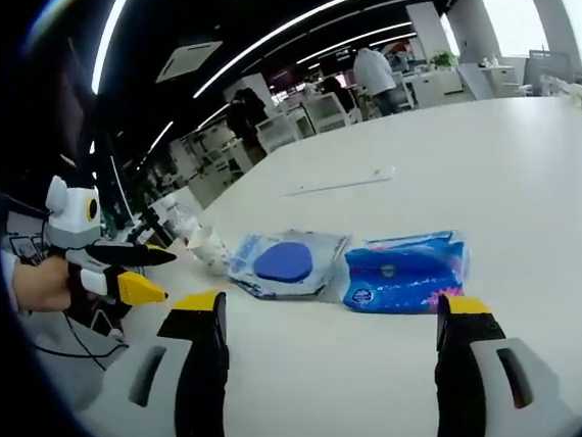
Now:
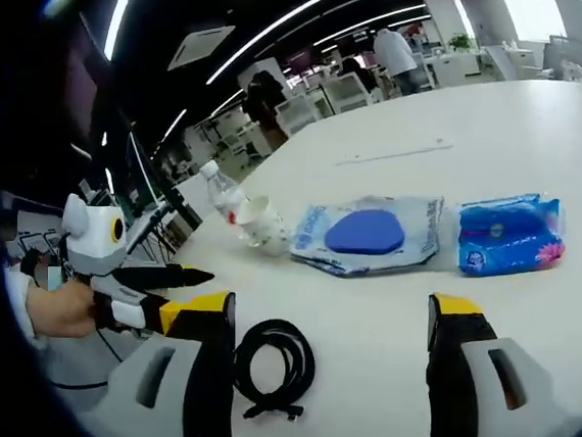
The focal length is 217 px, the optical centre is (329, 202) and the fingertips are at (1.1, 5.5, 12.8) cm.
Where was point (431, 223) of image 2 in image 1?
[333, 258]
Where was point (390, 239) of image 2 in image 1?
[298, 270]
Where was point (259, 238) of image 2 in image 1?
[205, 261]
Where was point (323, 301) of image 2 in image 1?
[243, 315]
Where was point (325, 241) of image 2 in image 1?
[253, 267]
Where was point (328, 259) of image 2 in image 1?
[251, 283]
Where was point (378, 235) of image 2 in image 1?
[291, 265]
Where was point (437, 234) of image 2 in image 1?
[334, 269]
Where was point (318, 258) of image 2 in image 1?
[244, 281]
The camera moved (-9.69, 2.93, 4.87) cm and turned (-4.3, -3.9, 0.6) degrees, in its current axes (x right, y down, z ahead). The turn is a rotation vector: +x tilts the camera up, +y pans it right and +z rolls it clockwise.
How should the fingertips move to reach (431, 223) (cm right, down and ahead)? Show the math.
Match in image 1: (333, 258)
Lens distortion: too large to triangulate
Depth ≈ 23.9 cm
Right of the camera ≈ 12.2 cm
Down from the camera ≈ 2.5 cm
Offset = (right, down, depth) - fingertips = (12.2, 2.5, 23.9) - (1.1, 5.5, 12.8) = (11.1, -3.0, 11.1) cm
Between the fingers? no
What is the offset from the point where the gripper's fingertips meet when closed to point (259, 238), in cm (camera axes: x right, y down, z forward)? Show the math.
Match in image 1: (205, 261)
Lens distortion: too large to triangulate
Depth ≈ 31.5 cm
Right of the camera ≈ -10.6 cm
Down from the camera ≈ 5.5 cm
Offset = (right, down, depth) - fingertips = (-10.6, 5.5, 31.5) - (1.1, 5.5, 12.8) = (-11.7, 0.0, 18.7) cm
Between the fingers? no
